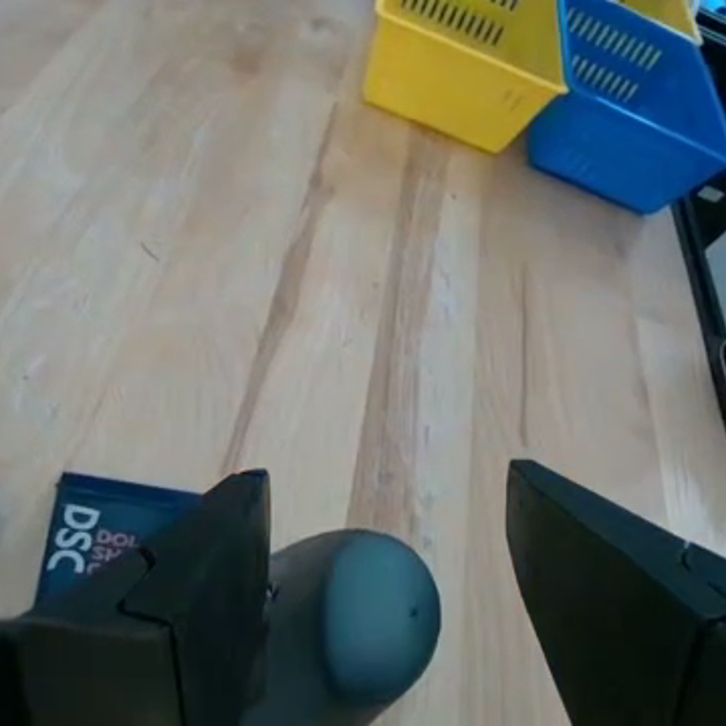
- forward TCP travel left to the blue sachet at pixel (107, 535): 3 inches
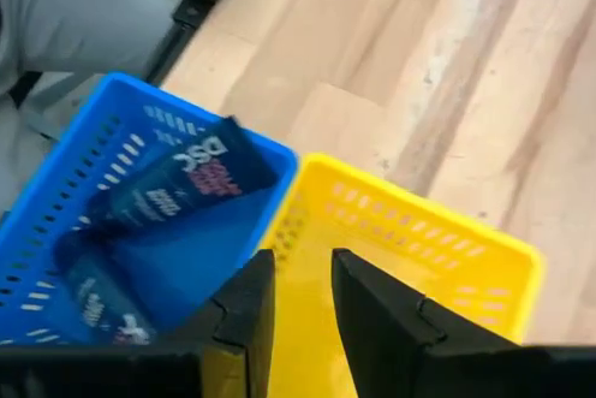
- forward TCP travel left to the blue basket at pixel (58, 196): 4 inches
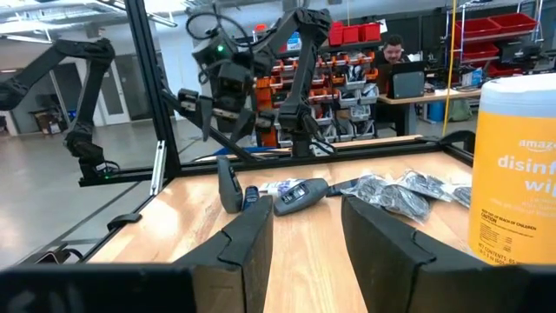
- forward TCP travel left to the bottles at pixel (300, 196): 14 inches
